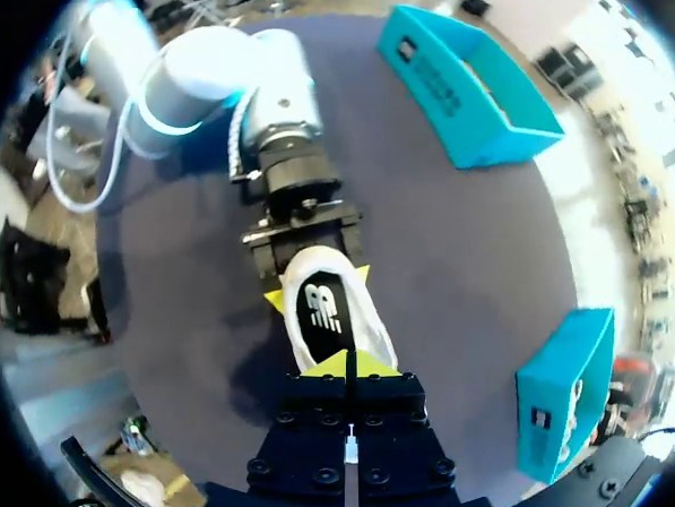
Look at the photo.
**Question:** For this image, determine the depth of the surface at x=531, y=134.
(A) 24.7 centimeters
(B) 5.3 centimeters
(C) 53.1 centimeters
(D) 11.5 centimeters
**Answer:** (A) 24.7 centimeters

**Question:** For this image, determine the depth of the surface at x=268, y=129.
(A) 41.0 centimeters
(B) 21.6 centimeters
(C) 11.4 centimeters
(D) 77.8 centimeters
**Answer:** (B) 21.6 centimeters

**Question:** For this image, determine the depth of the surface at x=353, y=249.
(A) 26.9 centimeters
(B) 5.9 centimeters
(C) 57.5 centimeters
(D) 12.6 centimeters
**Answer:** (A) 26.9 centimeters

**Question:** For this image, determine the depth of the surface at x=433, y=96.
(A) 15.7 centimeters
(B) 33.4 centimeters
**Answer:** (B) 33.4 centimeters

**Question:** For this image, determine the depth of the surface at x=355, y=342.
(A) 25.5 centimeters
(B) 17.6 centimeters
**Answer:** (A) 25.5 centimeters

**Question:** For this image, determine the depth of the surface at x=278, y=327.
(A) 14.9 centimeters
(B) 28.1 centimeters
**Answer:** (B) 28.1 centimeters

